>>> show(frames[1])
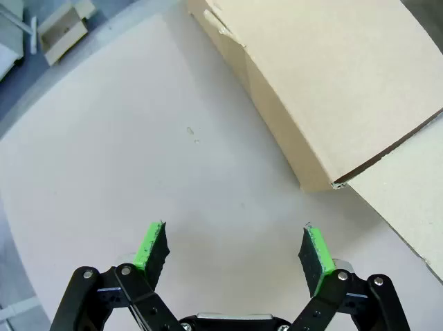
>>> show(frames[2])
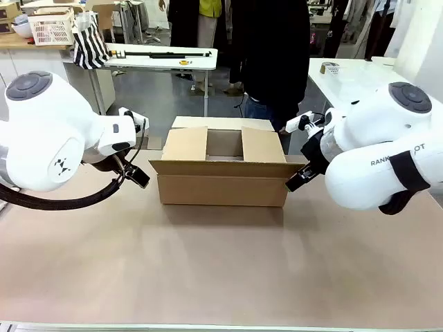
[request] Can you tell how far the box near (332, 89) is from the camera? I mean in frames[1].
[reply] 5.2 inches.
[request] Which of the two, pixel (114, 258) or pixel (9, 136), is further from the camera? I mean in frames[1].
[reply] Pixel (9, 136).
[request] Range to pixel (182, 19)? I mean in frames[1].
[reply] 10.7 inches.
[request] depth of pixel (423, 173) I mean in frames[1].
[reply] 4.8 inches.
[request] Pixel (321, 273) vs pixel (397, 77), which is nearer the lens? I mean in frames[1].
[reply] Pixel (321, 273).
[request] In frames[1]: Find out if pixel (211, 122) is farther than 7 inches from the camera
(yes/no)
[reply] Yes.
